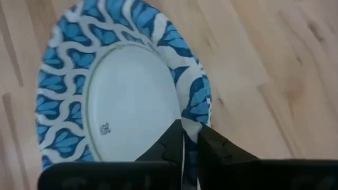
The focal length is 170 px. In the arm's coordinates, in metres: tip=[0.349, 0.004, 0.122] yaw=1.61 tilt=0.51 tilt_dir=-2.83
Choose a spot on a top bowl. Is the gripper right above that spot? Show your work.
Top bowl: at (119, 100)
Going straight down, the gripper lands at: (190, 121)
Offset right in the image ≈ -0.066 m
Offset up in the image ≈ 0.021 m
Image right, in the arm's axes = (cos(yaw), sin(yaw)) = (cos(1.61), sin(1.61)) = (-0.039, 0.999)
Image up, in the arm's axes = (-sin(yaw), cos(yaw)) = (-0.999, -0.039)
Move = offset right × image right + offset up × image up = -0.066 × (-0.039, 0.999) + 0.021 × (-0.999, -0.039) = (-0.018, -0.067) m
New position = tip + move = (0.349, 0.004) + (-0.018, -0.067) = (0.331, -0.063) m
Distance to move = √((-0.018)² + (-0.067)²) = 0.069 m
Lined up (within 0.02 m)? 0.069 ≥ 0.02, so no
